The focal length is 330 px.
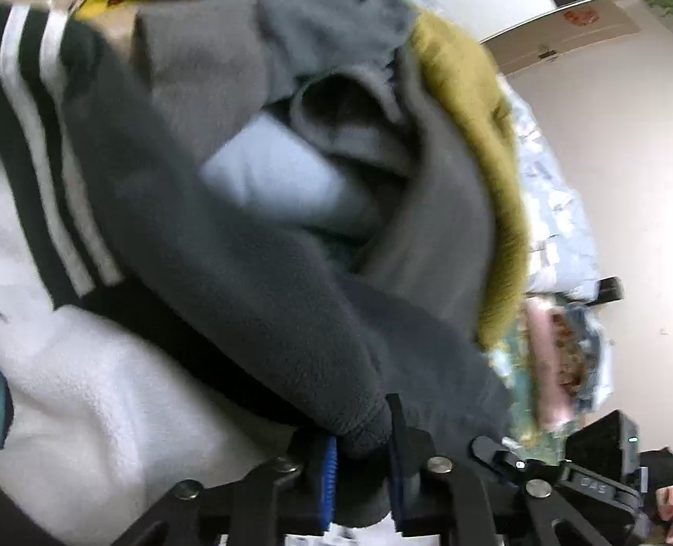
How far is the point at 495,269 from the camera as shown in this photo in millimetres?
240

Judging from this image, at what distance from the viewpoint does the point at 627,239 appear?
1471 mm

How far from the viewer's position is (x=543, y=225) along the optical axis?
55.2cm

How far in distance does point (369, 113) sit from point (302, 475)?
0.663 ft

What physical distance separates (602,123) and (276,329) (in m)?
2.761

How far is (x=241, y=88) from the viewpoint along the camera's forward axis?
0.438 ft

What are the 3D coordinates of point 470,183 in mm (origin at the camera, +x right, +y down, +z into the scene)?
(91, -65, 207)

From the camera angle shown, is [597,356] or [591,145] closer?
[597,356]

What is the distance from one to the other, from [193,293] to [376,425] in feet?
0.230

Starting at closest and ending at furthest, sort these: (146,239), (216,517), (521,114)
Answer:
(216,517) < (146,239) < (521,114)

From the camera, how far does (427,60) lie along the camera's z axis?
0.806ft

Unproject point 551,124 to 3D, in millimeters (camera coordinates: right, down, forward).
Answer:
(1631, -1239, 1951)

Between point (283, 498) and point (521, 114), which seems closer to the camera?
point (283, 498)

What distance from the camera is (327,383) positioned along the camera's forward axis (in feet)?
0.302

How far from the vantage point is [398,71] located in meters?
0.207

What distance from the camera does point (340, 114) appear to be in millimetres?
192

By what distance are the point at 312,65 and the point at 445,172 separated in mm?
102

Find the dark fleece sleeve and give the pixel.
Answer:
(257,283)
